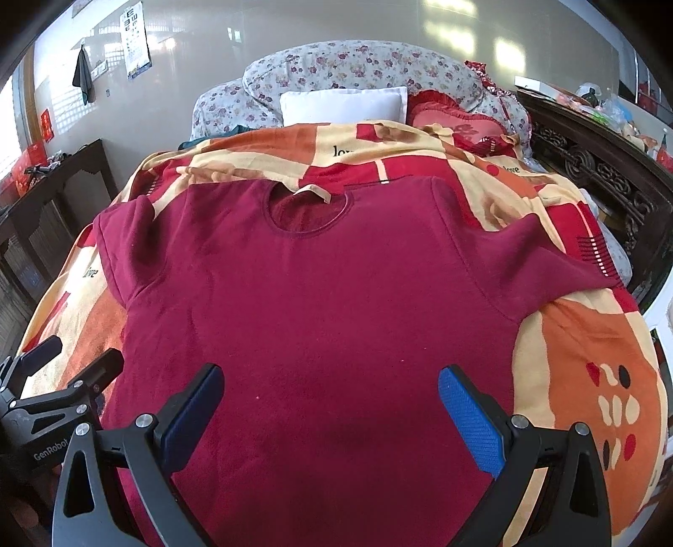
When you look at this picture and think about how far things are from the camera, which would you say is nearer, the maroon shirt near (332, 303) or point (145, 121)?
The maroon shirt near (332, 303).
Give a pixel on a white pillow, and its distance along the optical axis in metres.
(343, 105), 0.624 m
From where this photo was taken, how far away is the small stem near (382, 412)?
This image doesn't seem to have a small stem in it.
